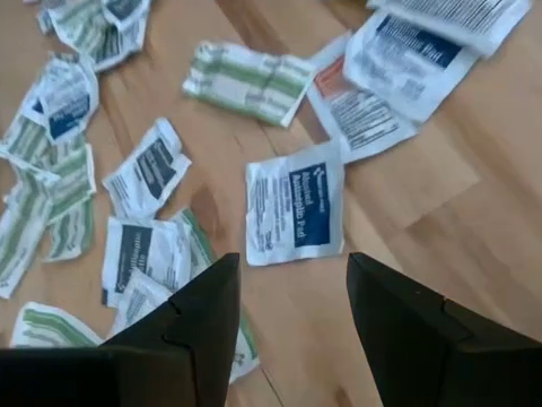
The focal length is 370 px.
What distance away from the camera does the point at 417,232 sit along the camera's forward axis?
0.14 meters

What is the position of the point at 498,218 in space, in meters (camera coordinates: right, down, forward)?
(0.084, 0.006, 0.135)

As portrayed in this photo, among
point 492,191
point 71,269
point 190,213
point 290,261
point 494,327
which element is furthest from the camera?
point 71,269

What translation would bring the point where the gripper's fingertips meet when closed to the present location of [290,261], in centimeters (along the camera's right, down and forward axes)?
(0.0, 0.7, 5.3)

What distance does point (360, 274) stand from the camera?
9.3cm

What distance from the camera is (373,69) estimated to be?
0.16m

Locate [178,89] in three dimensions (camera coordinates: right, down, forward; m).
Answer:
(-0.054, -0.067, 0.214)

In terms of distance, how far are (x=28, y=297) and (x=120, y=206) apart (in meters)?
0.09

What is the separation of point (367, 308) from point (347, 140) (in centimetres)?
9.1

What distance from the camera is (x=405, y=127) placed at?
0.15 meters

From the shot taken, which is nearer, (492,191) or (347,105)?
(492,191)

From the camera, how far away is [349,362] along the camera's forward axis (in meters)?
0.14

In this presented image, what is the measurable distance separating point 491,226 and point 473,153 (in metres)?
0.03

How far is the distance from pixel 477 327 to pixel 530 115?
113mm

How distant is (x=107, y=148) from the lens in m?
0.23

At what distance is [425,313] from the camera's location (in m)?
0.07

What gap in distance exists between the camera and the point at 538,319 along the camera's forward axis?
0.406 ft

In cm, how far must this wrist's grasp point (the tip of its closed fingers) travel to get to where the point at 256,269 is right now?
6.1

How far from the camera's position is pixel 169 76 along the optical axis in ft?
0.72

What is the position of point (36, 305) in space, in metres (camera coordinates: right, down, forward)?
(-0.142, 0.062, 0.216)

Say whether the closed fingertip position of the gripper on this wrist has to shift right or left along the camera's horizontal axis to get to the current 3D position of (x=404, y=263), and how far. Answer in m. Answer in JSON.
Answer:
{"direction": "right", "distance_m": 0.044}

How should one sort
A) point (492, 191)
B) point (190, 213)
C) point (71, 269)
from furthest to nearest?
point (71, 269) > point (190, 213) > point (492, 191)

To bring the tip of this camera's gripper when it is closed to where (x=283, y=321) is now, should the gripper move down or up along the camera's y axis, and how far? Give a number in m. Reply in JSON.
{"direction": "down", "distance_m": 0.032}

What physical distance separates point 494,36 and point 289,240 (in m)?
0.12

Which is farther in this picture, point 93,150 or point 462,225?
point 93,150

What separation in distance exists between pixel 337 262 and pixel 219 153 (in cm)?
8.3

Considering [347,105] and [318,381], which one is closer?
[318,381]
